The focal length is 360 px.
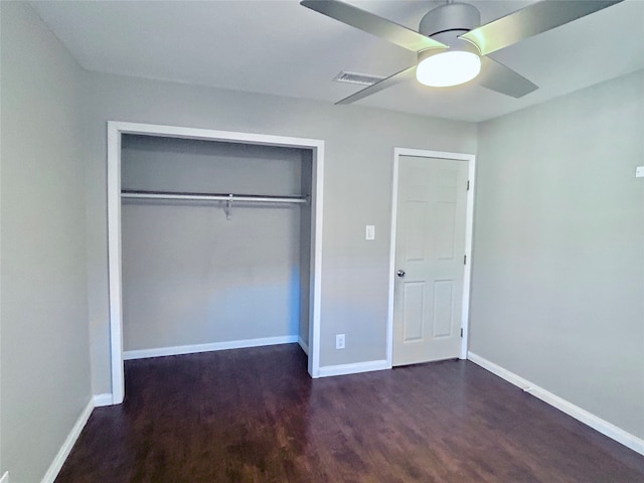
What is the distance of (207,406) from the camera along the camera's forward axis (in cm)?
270

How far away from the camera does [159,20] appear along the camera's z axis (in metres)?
1.78

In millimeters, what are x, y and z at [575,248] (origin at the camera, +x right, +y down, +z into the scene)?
(1856, 48, 2641)

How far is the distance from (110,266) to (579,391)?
3506 millimetres

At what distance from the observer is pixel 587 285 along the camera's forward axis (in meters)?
2.56

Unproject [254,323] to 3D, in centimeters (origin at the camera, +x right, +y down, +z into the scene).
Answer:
(-74, 89, 390)

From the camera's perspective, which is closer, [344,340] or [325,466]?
[325,466]

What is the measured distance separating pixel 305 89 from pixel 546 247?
2253 millimetres

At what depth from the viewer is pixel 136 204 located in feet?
11.1

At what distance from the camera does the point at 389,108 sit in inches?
124

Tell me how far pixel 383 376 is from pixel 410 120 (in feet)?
7.66

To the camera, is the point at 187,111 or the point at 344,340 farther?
the point at 344,340

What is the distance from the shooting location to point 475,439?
237 cm

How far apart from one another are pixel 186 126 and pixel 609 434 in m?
3.64

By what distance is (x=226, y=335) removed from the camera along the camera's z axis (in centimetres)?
381

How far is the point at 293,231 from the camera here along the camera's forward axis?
393 cm

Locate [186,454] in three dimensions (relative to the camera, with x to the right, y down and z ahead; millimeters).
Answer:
(-810, 1273, 2154)

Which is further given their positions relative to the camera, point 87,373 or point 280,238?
point 280,238

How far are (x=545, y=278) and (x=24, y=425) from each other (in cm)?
341

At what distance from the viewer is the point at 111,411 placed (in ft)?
8.47

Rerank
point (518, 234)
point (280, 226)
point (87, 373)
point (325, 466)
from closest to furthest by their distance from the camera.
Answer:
point (325, 466) < point (87, 373) < point (518, 234) < point (280, 226)

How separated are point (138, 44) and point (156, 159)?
1496 millimetres

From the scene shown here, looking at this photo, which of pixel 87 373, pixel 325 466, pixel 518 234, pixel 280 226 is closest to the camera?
pixel 325 466
